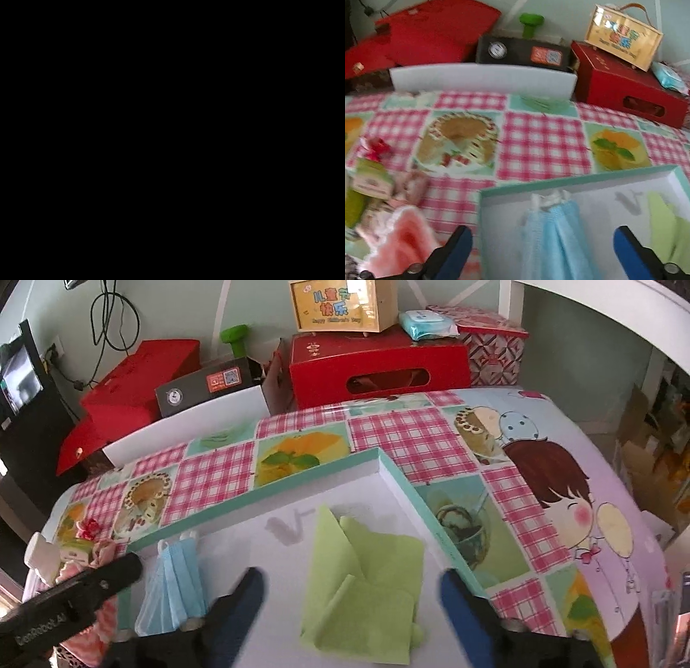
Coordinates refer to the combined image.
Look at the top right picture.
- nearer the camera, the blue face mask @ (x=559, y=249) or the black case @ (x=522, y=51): the blue face mask
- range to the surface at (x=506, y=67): 0.366 meters
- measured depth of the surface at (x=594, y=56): 0.470 meters
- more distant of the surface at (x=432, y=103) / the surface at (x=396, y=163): the surface at (x=432, y=103)
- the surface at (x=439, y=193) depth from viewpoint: 0.209 meters
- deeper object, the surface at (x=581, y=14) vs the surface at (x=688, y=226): the surface at (x=581, y=14)
